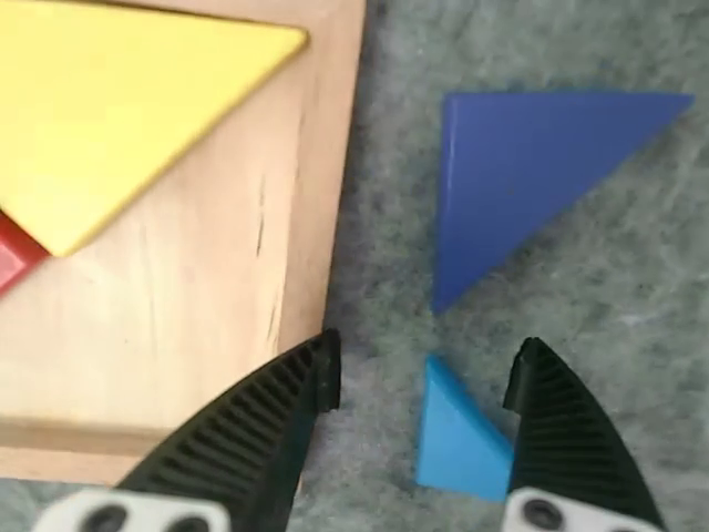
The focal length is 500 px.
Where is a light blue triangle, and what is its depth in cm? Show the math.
Position in the image: (456, 438)
Edges: (420, 423), (502, 432)
Size in pixels = √((502 - 420)² + (432 - 423)²) = 82 px
Physical size ≈ 2.3 cm
Distance = focal length · physical size / size in pixels = 500 · 2.3 / 82 = 14.0 cm
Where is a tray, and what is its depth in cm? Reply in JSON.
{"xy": [316, 166], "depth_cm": 11.5}
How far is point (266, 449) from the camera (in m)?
0.090
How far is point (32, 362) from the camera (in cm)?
13.7
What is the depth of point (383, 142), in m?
0.115
